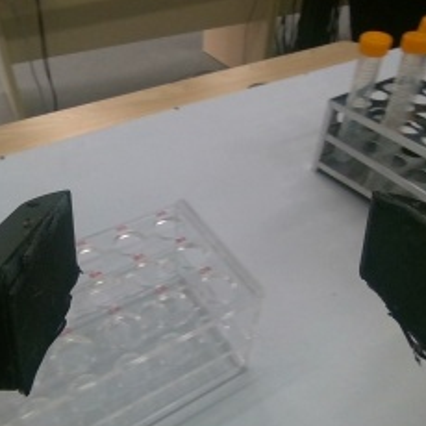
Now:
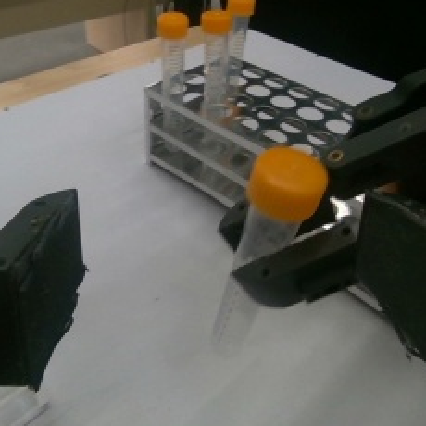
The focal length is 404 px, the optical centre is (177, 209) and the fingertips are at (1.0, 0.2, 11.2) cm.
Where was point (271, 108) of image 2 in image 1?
out of view
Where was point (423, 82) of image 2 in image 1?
out of view
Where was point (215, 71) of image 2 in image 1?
[406, 89]
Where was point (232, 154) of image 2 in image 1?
[411, 168]
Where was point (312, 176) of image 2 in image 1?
out of view
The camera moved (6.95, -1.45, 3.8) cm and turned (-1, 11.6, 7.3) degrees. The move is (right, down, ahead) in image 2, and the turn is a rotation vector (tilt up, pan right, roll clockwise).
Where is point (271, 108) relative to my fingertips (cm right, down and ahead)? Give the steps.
In image 1: out of view, so can't triangulate
Estimated depth ≈ 29.3 cm
Right of the camera = (x - centre x) * depth / focal length = (271 - 177) * 29.3 / 404 = 6.8 cm
Down from the camera = (y - centre y) * depth / focal length = (108 - 209) * 29.3 / 404 = -7.3 cm
Offset = (right, down, depth) - fingertips = (6.8, -7.3, 29.3) - (1.0, 0.2, 11.2) = (5.8, -7.5, 18.1) cm
Between the fingers? no
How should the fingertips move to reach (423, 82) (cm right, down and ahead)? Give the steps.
In image 1: out of view, so can't triangulate
Estimated depth ≈ 14.0 cm
Right of the camera = (x - centre x) * depth / focal length = (423 - 177) * 14.0 / 404 = 8.5 cm
Down from the camera = (y - centre y) * depth / focal length = (82 - 209) * 14.0 / 404 = -4.4 cm
Offset = (right, down, depth) - fingertips = (8.5, -4.4, 14.0) - (1.0, 0.2, 11.2) = (7.5, -4.6, 2.8) cm
Between the fingers? no
